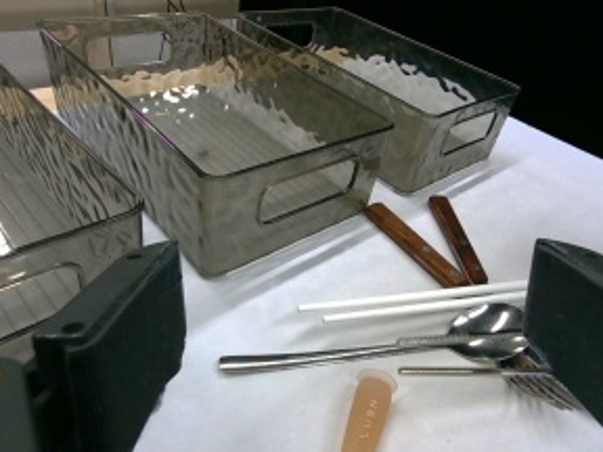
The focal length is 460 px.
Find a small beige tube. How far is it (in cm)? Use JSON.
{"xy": [377, 386], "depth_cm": 22.6}
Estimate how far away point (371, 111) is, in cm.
33.1
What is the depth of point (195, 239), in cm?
26.9
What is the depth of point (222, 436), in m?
0.21
